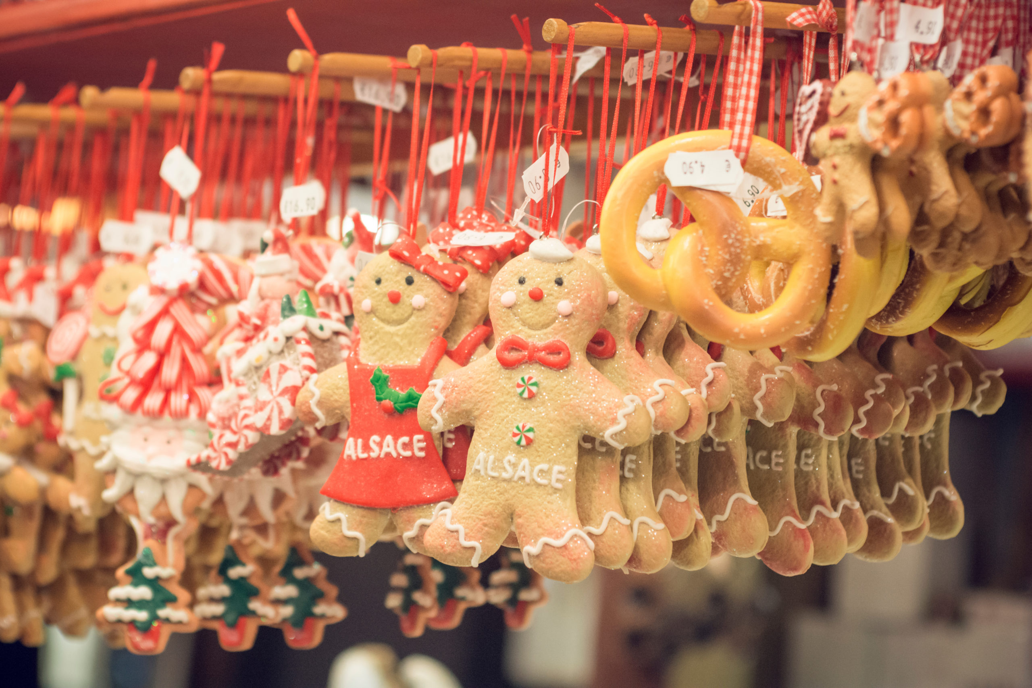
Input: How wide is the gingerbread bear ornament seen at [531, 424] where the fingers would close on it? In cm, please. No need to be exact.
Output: 7 cm
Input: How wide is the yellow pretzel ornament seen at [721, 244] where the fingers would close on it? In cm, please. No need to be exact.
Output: 7 cm
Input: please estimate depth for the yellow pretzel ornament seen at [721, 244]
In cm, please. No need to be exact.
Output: 45 cm
